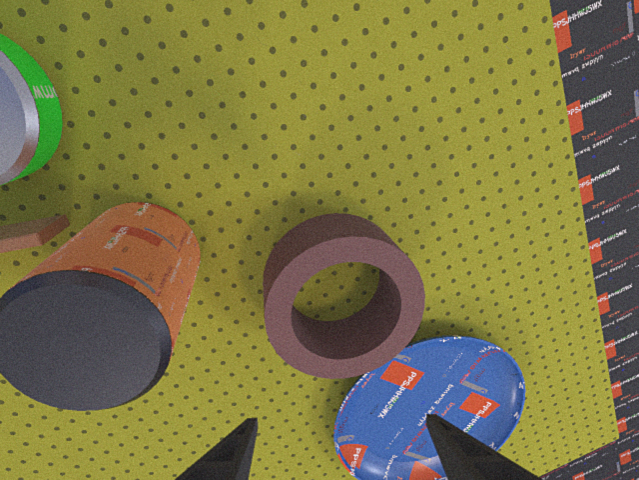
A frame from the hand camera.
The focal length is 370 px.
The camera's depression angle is 66 deg.
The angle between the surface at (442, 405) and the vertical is 90 deg.
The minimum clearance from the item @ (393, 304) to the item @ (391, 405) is 1 inch.
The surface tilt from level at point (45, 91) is 90 deg.
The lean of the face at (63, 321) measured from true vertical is 90 deg.
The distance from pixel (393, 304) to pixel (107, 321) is 7 inches.
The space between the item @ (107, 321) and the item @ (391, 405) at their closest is 6 inches.
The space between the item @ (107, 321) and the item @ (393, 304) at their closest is 2 inches.
